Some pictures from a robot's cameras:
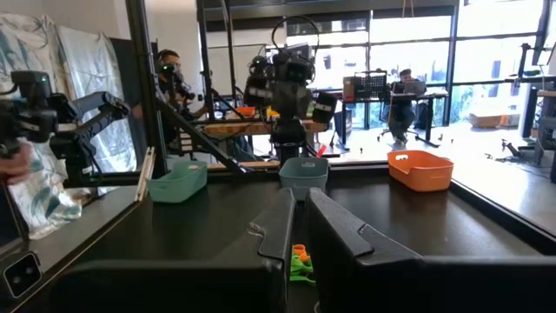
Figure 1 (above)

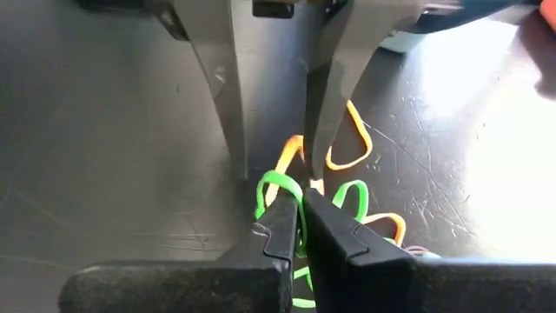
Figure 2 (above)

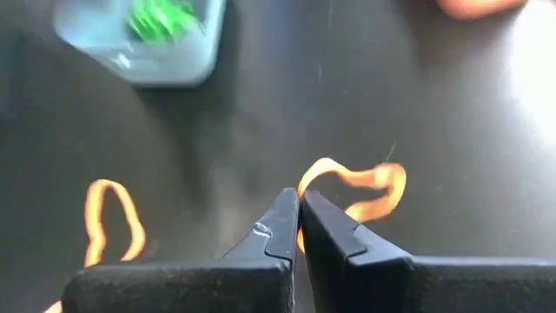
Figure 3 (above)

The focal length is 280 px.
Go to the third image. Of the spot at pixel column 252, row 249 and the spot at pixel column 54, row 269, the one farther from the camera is the spot at pixel column 54, row 269.
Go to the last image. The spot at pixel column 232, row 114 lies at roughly 22.5 cm from the camera.
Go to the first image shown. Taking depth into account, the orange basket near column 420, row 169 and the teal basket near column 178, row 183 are 52.6 cm apart.
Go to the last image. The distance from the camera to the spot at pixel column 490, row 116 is 20.5 cm.
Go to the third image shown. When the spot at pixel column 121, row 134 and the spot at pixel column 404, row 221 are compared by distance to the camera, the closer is the spot at pixel column 404, row 221.
